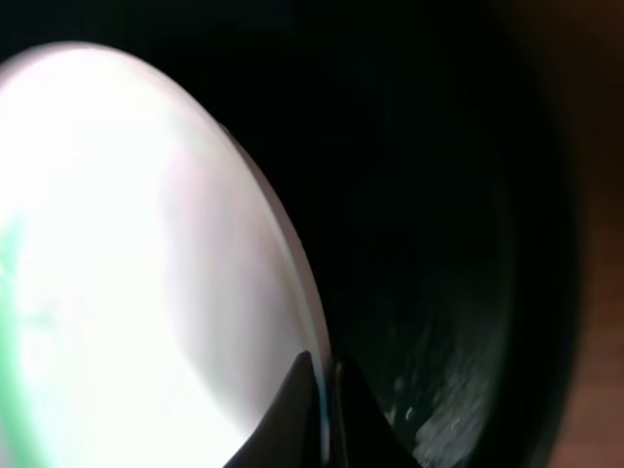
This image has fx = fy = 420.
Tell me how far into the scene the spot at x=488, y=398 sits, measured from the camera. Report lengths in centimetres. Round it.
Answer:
15
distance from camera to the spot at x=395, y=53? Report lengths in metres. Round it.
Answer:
0.17
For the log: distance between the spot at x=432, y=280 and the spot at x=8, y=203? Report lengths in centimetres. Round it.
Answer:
15
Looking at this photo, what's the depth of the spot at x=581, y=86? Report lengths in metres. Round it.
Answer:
0.16
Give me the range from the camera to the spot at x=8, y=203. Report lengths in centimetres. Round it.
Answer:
14
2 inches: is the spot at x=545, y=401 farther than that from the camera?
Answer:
yes
